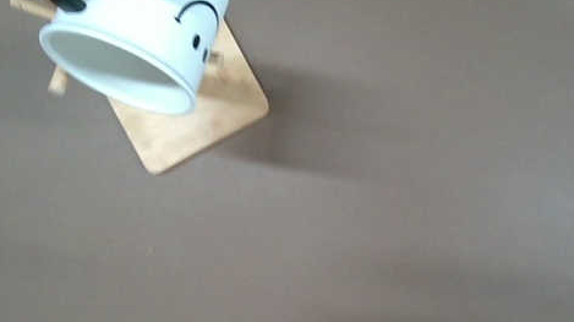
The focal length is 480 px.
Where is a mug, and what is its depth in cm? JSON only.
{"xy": [134, 27], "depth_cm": 26.3}
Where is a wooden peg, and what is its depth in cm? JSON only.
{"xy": [20, 3], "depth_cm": 38.0}
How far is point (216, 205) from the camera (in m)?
0.556
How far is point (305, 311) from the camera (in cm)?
56.3
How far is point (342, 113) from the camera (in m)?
0.549
